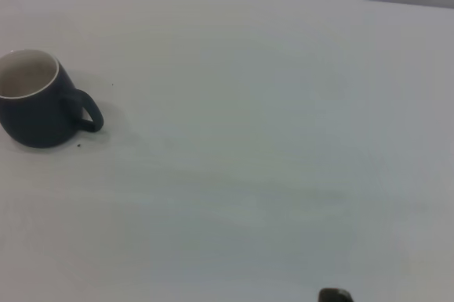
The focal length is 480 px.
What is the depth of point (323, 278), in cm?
47.8
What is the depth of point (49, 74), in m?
0.534
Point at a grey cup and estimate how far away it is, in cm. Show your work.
Position in the image: (30, 106)
Opposite edges: (51, 55), (51, 146)
Size in the image = 146 - 55 = 91 px
Physical size: about 10.2 cm
Distance = focal length * physical size / size in the image = 480 * 10.2 / 91 = 53.8 cm
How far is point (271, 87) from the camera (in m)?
0.609
